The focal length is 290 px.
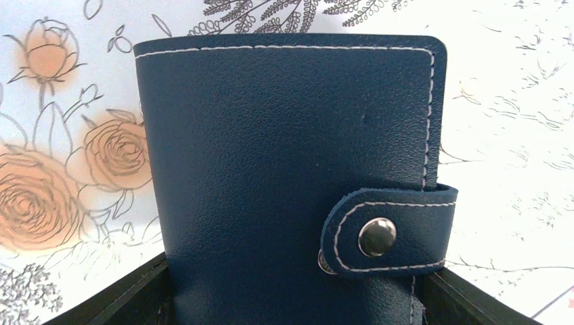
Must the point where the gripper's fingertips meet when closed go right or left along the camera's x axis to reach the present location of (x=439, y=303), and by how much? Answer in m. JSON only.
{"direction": "right", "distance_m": 0.035}

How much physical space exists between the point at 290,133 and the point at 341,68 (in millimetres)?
18

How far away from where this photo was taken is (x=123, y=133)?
10.4cm

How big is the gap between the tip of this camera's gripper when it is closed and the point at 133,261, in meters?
0.068

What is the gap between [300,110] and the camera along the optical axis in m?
0.066

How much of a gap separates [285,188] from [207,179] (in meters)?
0.019

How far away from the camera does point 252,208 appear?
7.0cm

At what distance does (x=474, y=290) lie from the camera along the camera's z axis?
0.065 meters

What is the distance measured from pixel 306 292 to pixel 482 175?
0.094 metres

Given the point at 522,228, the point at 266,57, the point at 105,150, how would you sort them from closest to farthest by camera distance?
the point at 266,57, the point at 105,150, the point at 522,228

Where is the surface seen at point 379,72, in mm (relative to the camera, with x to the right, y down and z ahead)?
(20, -20, 65)

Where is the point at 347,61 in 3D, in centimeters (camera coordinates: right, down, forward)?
(1.3, -2.2, 6.4)

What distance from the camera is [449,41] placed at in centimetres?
10.6

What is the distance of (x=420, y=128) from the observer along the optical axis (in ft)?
0.224

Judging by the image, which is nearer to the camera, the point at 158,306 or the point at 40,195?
the point at 158,306

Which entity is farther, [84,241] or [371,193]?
[84,241]

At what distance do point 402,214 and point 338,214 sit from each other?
0.016 meters

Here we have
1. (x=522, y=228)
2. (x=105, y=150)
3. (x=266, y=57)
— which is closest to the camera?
(x=266, y=57)

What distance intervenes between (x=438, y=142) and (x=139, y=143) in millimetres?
97

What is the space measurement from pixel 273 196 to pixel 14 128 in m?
0.099

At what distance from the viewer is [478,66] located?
0.110m

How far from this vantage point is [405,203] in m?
0.067

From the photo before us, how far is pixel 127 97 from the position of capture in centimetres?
10.2

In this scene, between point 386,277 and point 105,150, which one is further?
point 105,150

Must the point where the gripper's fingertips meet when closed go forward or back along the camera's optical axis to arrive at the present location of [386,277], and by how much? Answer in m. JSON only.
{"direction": "back", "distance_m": 0.020}

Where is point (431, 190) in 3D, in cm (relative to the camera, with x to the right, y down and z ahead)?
(3.5, 0.7, 7.2)

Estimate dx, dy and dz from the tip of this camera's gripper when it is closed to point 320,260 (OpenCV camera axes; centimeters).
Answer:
(0.6, -1.0, -2.3)
